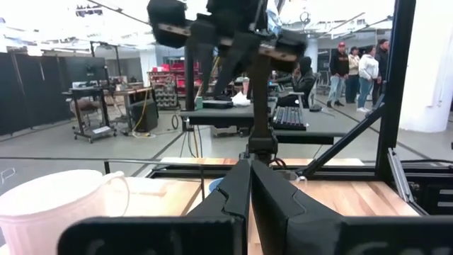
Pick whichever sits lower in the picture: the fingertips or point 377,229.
point 377,229
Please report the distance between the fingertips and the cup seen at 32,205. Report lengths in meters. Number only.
0.213
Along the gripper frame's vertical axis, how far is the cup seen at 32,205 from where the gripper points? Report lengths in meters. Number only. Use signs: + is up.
-0.077
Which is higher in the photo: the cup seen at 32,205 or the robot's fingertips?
the robot's fingertips
